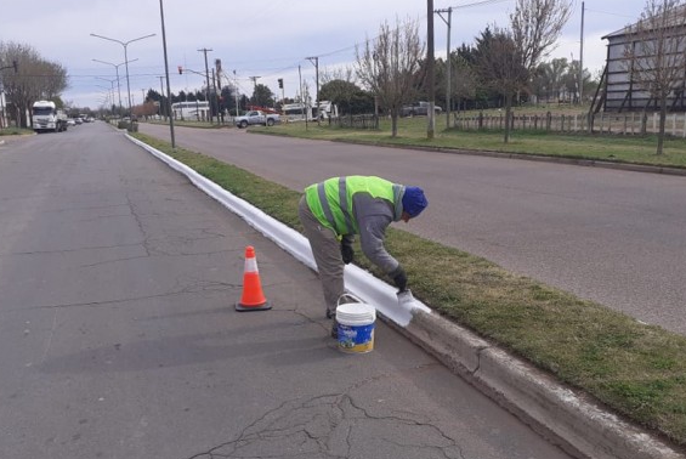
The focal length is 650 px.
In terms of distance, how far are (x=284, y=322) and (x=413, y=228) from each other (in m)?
4.28

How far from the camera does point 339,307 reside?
15.7 ft

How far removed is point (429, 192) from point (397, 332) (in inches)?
318

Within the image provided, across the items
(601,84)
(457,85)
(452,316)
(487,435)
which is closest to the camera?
(487,435)

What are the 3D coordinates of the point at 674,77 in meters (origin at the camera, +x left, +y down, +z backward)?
(-9.59, -4.41, -19.25)

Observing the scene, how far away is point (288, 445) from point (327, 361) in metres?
1.21

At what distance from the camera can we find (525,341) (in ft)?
14.6

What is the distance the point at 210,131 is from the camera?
63073mm

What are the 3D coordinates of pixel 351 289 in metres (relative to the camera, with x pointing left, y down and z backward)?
(-0.08, 0.59, -6.36)

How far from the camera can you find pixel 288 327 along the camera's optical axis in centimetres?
544

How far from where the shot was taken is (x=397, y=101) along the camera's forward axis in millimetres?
36446

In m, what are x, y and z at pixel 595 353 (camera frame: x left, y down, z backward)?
(-1.62, 0.80, -4.22)

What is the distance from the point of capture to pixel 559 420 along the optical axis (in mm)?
3662

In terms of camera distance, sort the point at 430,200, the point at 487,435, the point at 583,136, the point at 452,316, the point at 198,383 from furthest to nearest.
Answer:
the point at 583,136 → the point at 430,200 → the point at 452,316 → the point at 198,383 → the point at 487,435

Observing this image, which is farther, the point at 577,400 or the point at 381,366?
the point at 381,366

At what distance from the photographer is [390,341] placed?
16.8ft

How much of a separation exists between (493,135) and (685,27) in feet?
40.8

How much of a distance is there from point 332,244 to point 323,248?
3.1 inches

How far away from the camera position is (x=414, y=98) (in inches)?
1640

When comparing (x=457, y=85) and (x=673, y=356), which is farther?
(x=457, y=85)

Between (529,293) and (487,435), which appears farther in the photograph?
(529,293)

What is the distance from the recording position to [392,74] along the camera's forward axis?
36.2 m

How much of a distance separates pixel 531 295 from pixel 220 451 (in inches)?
123
